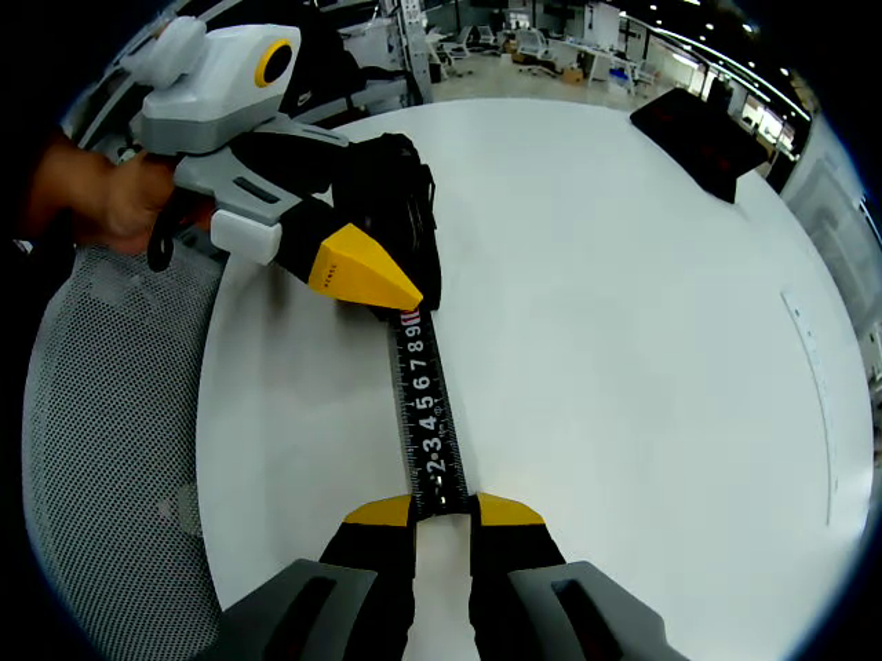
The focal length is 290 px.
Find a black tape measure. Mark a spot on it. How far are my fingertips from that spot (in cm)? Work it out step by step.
Where the fingertips would meet: at (453, 484), depth ≈ 12.5 cm
Black tape measure: at (438, 492), depth ≈ 10.4 cm
Forward = object depth − fingertip depth = 10.4 − 12.5 = -2.1 cm
Right of the fingertips ≈ -0.6 cm
Down from the fingertips ≈ -0.7 cm
Total distance = √(forward² + right² + down²) = √((-2.1)² + (-0.6)² + (-0.7)²) = 2.3 cm
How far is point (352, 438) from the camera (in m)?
0.14
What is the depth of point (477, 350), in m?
0.16
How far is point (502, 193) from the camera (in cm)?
20.8
